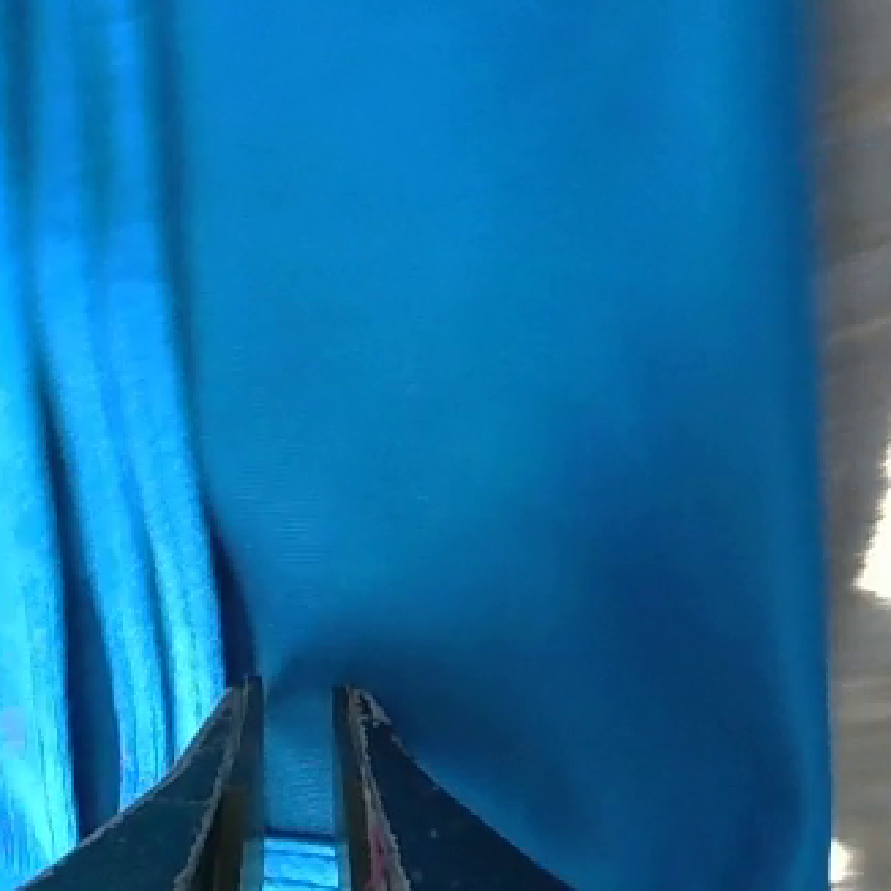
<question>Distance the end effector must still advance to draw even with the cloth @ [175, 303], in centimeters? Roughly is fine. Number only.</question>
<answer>4</answer>
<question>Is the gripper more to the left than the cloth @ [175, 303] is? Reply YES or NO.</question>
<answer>NO</answer>
